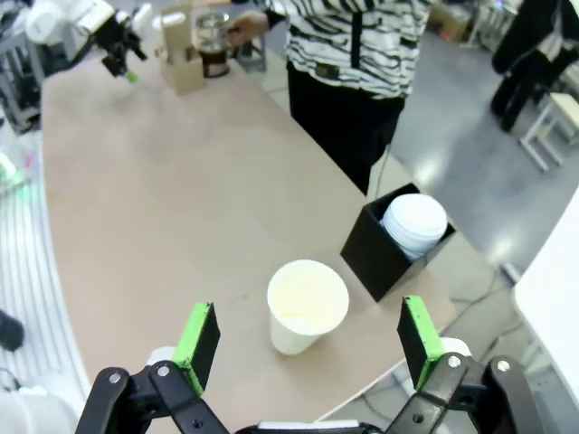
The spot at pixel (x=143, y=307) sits 47.8 cm from the camera.
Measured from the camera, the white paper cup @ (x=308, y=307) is 42.9 cm away.
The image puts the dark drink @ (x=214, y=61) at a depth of 82.0 cm.
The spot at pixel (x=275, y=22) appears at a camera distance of 82.1 cm.
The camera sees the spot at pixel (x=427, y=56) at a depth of 325.3 cm.
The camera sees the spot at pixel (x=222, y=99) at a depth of 79.6 cm.
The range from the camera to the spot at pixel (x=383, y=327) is 50.7 cm.
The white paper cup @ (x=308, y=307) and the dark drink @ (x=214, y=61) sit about 72.0 cm from each other.
